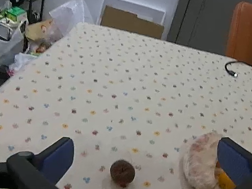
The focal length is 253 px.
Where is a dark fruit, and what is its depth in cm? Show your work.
Pixel: (121, 173)
Edges: (112, 163), (131, 182)
Span in the image = sqrt((131 - 112)^2 + (182 - 163)^2) = 27 px
Physical span ≈ 2.6 cm
Distance = focal length * physical span / span in the image = 253 * 2.6 / 27 = 24.4 cm
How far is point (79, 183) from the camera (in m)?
0.226
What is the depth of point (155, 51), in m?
0.557
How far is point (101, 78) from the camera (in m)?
0.402
